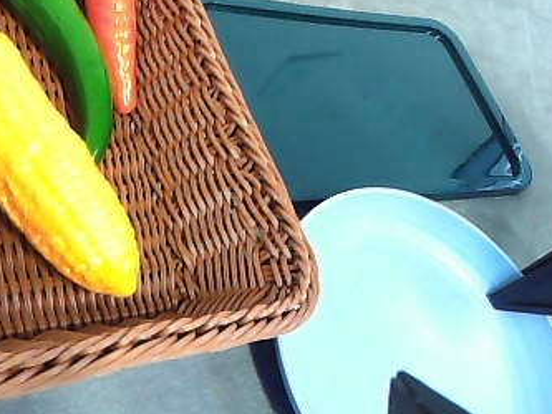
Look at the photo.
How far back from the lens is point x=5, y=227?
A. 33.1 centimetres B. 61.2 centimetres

A

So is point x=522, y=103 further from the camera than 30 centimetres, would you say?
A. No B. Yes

B

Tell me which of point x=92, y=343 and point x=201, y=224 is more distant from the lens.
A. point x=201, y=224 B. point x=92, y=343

A

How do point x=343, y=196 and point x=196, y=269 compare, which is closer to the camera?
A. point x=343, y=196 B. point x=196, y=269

B

